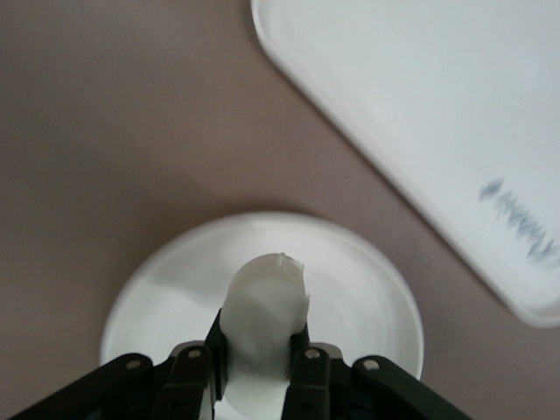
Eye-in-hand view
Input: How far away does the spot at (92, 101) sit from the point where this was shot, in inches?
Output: 7.3in.
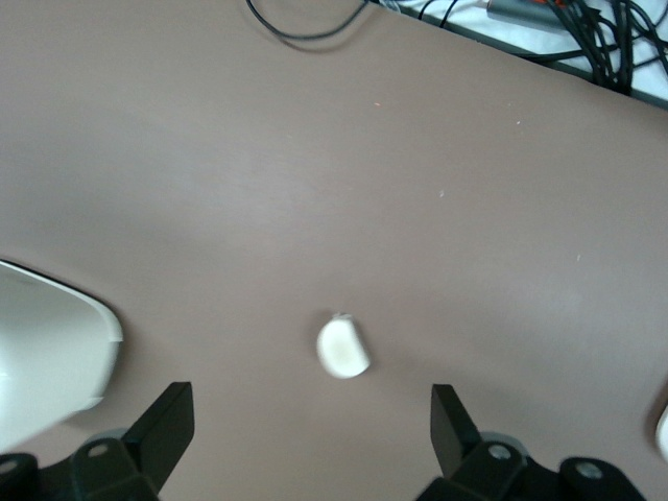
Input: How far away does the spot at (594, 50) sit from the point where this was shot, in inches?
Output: 16.0in.
